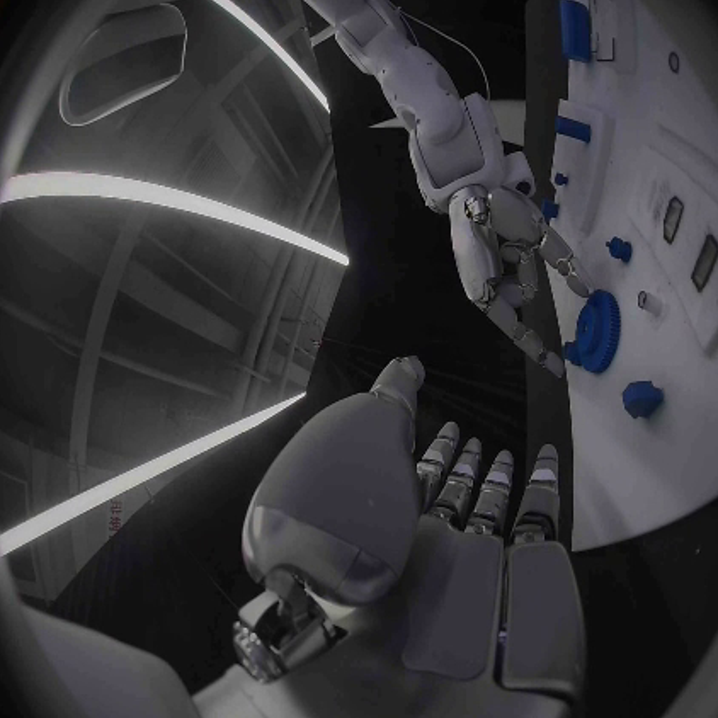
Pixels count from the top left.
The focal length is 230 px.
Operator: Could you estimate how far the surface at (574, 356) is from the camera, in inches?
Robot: Estimated at 6.0 inches.
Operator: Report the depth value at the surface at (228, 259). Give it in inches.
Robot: Approximately 79.8 inches.
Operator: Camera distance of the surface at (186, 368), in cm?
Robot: Around 185.1 centimeters.
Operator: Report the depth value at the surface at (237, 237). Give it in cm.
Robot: 204.7 centimeters.
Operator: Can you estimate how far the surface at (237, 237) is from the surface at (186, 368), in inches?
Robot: Best guess: 43.5 inches.
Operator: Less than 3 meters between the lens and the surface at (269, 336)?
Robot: yes
